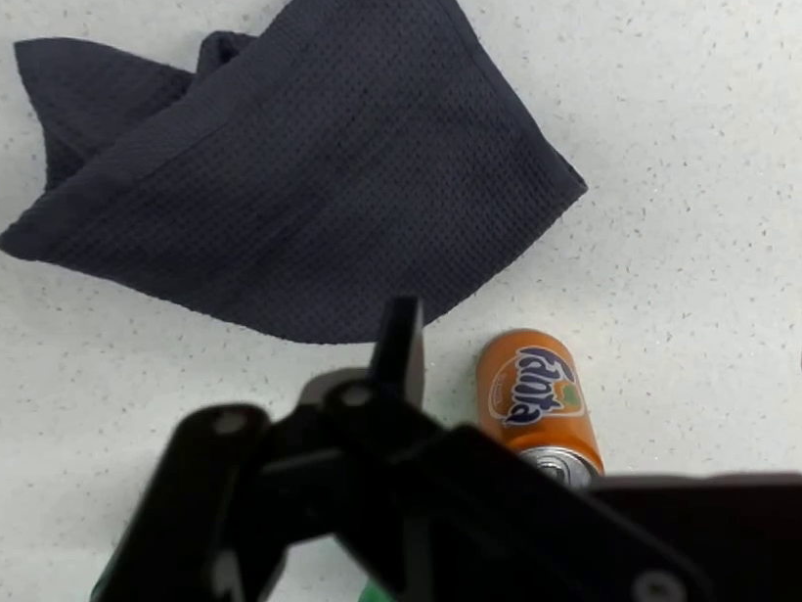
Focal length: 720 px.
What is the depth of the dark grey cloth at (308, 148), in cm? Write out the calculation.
Physical size ≈ 22.2 cm
Edges: (22, 258), (500, 75)
Size in the image = √((500 − 22)² + (258 − 75)²) = 512 px
Depth = focal length × physical size ÷ size in the image = 720 × 22.2 ÷ 512 = 31.2 cm
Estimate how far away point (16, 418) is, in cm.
42.1
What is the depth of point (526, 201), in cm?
34.1
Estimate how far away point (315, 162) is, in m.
0.319
